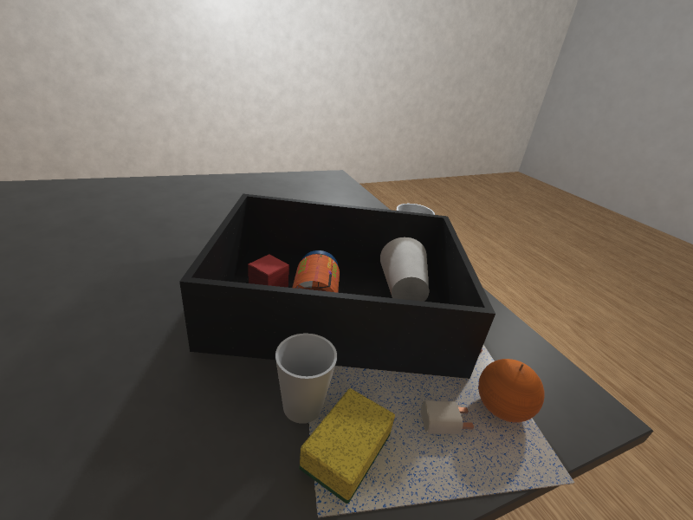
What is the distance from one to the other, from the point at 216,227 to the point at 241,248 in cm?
17.7

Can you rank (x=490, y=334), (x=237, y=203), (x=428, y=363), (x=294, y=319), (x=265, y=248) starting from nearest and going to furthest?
(x=294, y=319)
(x=428, y=363)
(x=490, y=334)
(x=237, y=203)
(x=265, y=248)

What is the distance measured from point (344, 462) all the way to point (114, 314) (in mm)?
426

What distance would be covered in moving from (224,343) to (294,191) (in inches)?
25.43

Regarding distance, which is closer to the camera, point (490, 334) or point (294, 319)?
point (294, 319)

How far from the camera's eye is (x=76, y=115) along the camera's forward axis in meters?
2.155

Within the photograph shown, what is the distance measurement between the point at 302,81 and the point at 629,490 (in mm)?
2711

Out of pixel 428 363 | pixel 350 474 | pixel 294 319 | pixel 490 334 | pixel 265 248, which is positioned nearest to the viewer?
pixel 350 474

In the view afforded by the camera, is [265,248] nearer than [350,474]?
No

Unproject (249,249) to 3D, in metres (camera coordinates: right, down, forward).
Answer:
(-0.199, -0.022, 0.776)

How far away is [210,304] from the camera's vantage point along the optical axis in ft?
1.594

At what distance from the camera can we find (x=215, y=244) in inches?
21.99

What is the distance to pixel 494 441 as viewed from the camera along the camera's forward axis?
0.460 metres

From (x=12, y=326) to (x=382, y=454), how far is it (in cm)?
54.3

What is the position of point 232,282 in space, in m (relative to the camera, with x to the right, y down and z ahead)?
(-0.144, 0.029, 0.477)

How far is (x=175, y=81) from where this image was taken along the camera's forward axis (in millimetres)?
2290

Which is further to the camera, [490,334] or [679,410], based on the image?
[679,410]

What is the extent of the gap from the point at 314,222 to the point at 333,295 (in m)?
0.292

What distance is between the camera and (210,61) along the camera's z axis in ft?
7.609

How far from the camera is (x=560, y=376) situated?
22.38 inches

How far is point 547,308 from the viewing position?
1.956 meters

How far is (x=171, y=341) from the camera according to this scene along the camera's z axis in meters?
0.545

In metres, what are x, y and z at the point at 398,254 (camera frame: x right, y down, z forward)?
(0.093, -0.010, 0.666)
